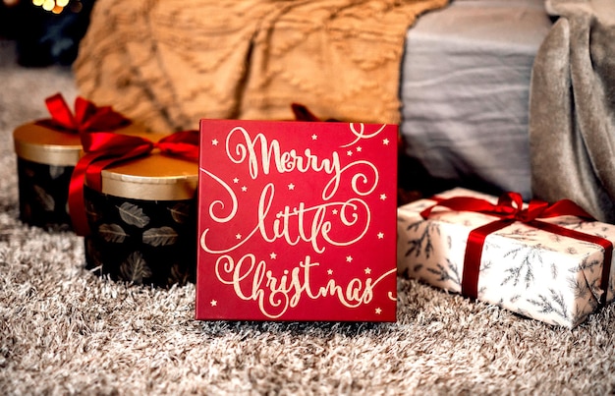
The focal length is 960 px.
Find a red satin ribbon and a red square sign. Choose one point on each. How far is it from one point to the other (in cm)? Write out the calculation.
Red satin ribbon: at (509, 216), depth ≈ 120.3 cm
Red square sign: at (298, 220), depth ≈ 108.6 cm
Gap in the image plane ≈ 26.3 cm
Depth gap = 120.3 − 108.6 = 11.7 cm
Straight-line distance = √(gap in the image plane² + depth gap²) = √(26.3² + 11.7²) = 28.8 cm
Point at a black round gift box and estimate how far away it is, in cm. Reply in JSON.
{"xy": [144, 222], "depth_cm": 115.6}
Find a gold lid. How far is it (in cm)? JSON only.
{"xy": [55, 143], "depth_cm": 130.1}
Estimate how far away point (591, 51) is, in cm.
125.9
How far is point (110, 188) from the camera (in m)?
1.160
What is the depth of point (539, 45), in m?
1.317
